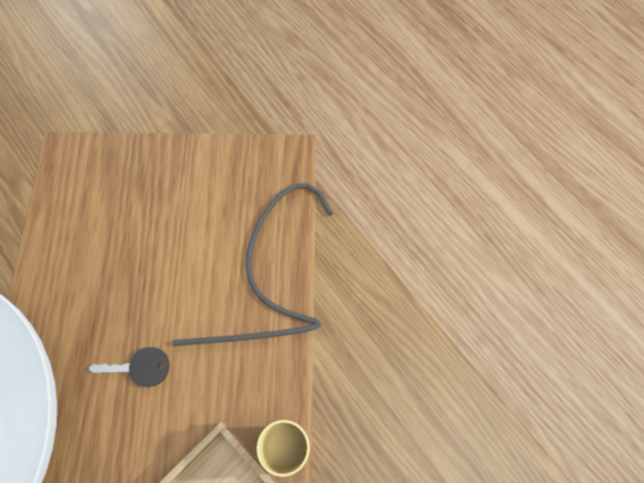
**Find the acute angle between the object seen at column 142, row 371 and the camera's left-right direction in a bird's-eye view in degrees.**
11 deg.

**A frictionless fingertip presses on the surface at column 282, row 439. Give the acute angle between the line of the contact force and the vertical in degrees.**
0 deg.

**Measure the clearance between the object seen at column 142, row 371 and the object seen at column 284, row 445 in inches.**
3.4 inches.

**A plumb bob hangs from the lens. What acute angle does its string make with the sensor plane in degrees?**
69 deg.

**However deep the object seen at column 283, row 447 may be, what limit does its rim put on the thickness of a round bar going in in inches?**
1.1 inches.

